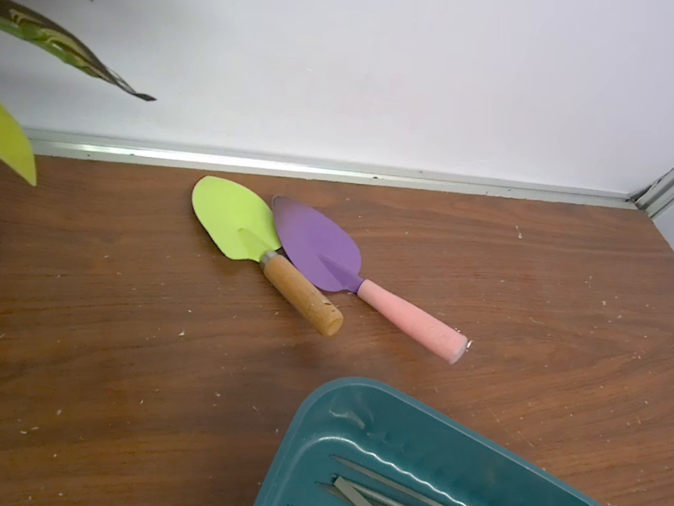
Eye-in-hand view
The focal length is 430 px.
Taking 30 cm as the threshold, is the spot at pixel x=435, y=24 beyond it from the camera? yes
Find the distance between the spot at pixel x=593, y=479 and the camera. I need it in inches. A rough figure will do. approx. 15 in
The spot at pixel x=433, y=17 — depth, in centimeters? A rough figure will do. approx. 41 cm
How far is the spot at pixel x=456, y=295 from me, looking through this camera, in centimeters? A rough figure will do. approx. 45 cm
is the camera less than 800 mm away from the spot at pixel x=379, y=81 yes
